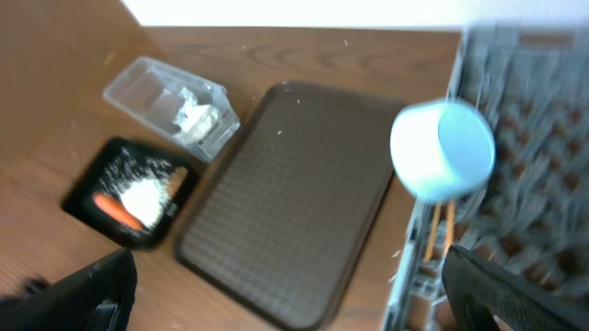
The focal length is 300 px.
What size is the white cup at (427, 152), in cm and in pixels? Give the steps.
Actual size ≈ 11.3 cm
Edge pixels: (392, 160), (493, 140)
Size in pixels = √((493 − 392)² + (160 − 140)²) = 103 px
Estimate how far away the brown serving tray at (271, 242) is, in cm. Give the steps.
Actual size ≈ 40.7 cm
Edge pixels: (241, 303), (361, 95)
Size in pixels = √((361 − 241)² + (303 − 95)²) = 240 px
Distance = focal length × actual size / size in pixels = 300 × 40.7 / 240 = 50.9 cm
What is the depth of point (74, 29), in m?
0.851
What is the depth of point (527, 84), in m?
0.451
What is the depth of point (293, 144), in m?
0.551
